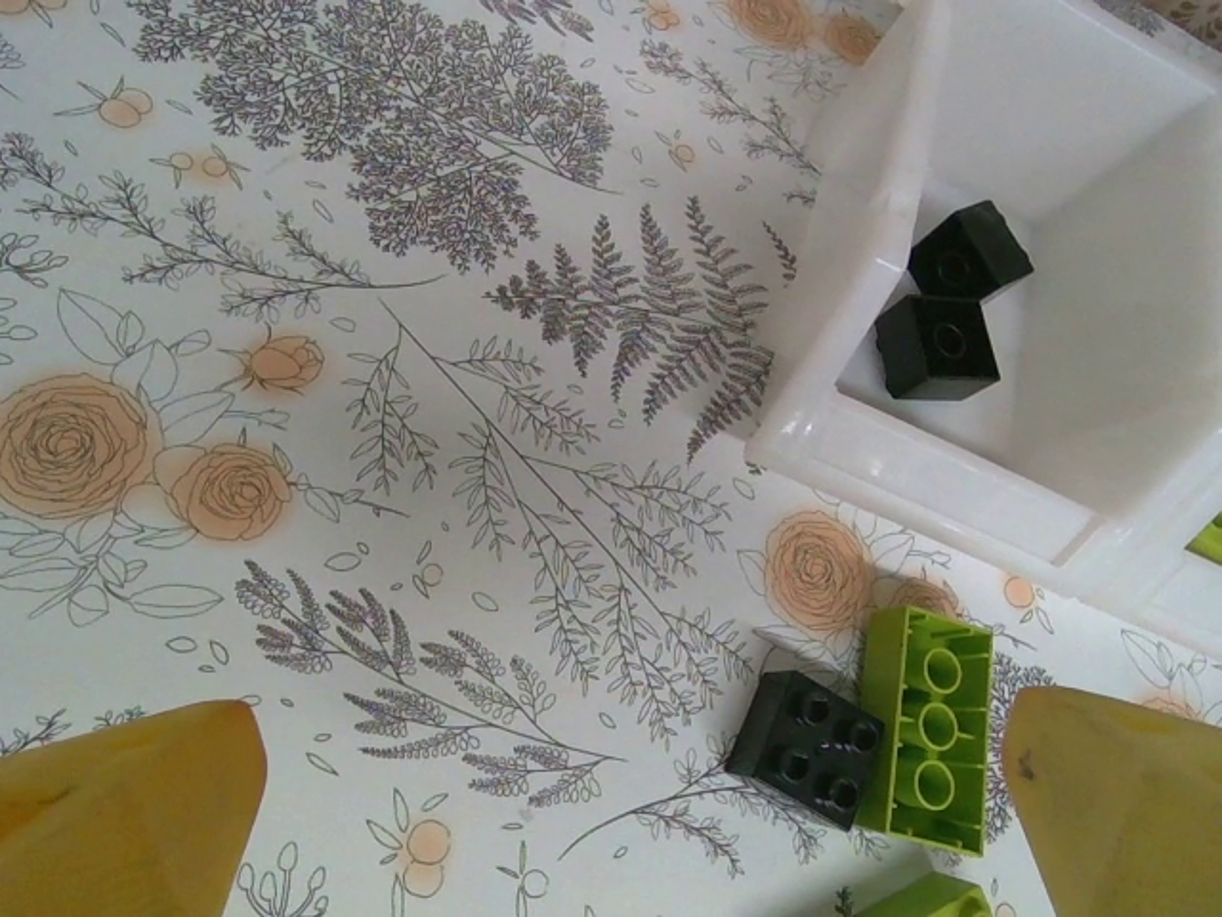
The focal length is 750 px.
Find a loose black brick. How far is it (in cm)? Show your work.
Position in the image: (806, 736)
Edge pixels: (747, 714), (870, 775)
Size in the image = sqrt((870 - 747)^2 + (775 - 714)^2) = 137 px
True size: about 3.7 cm
Depth = focal length * true size / size in the image = 750 * 3.7 / 137 = 20.3 cm
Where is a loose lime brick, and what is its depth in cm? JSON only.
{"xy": [927, 726], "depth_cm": 22.3}
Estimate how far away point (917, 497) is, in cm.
21.8
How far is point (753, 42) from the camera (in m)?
0.31
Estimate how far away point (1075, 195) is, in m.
0.30
